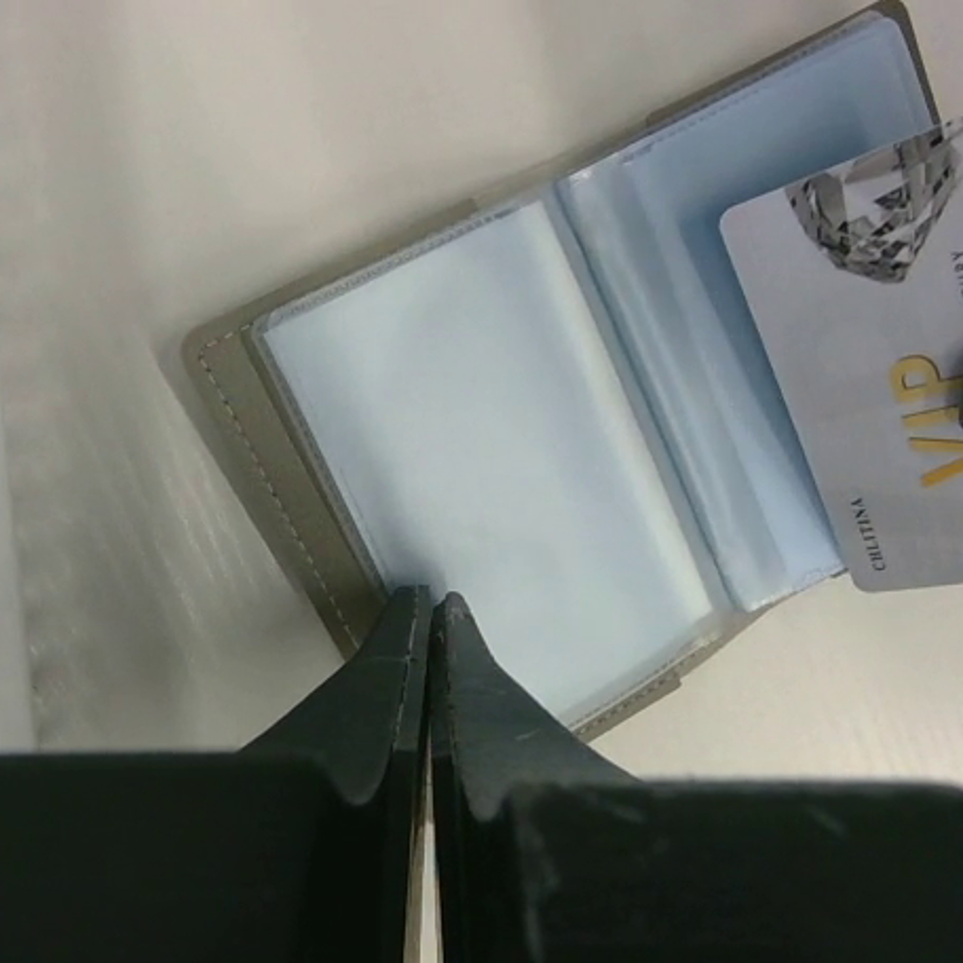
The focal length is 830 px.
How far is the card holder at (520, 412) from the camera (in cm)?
16.8
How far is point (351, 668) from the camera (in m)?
0.10
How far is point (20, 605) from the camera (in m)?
0.13
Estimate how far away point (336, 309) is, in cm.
14.4
